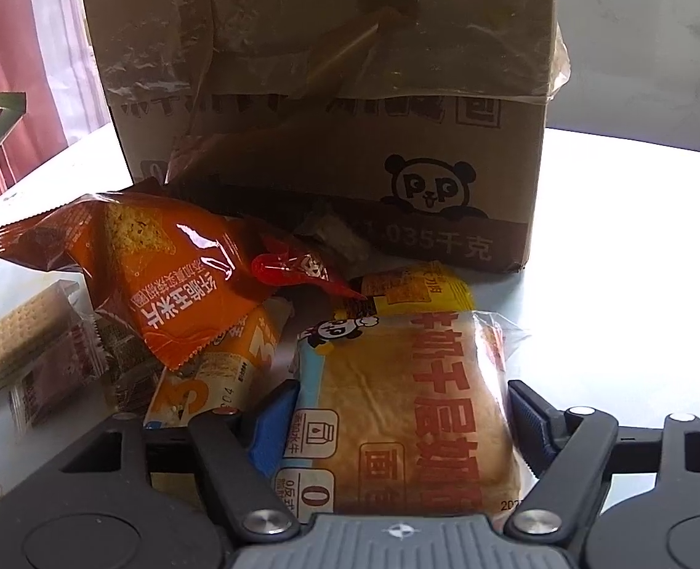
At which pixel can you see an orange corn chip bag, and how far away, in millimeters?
(159,271), 170 millimeters

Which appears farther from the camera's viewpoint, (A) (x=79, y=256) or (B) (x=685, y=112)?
(B) (x=685, y=112)

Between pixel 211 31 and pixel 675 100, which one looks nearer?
pixel 211 31

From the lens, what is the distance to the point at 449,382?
0.414ft

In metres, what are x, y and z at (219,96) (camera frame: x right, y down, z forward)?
(-0.073, -0.101, 0.228)

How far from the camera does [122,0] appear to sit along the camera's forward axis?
0.218 meters

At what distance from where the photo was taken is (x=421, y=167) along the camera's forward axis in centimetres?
22.0

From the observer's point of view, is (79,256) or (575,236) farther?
(575,236)

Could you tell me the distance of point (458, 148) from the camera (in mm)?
205

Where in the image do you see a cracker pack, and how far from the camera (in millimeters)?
[17, 345], 221 millimeters

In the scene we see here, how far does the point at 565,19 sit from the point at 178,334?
4.752 feet

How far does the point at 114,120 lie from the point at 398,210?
0.221 m

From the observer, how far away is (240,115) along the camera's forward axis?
23.2cm

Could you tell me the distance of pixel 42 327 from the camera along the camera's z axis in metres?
0.230

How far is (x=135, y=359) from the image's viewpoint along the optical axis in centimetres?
22.2

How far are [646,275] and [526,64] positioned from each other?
5.67 inches

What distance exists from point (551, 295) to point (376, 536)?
0.200 m

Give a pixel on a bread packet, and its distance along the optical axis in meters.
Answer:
(411, 413), 0.121 meters

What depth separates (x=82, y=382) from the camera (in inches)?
8.28

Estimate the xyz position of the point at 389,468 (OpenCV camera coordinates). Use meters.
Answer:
(0.009, 0.047, 0.111)

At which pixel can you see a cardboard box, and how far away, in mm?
(331, 74), 184 mm
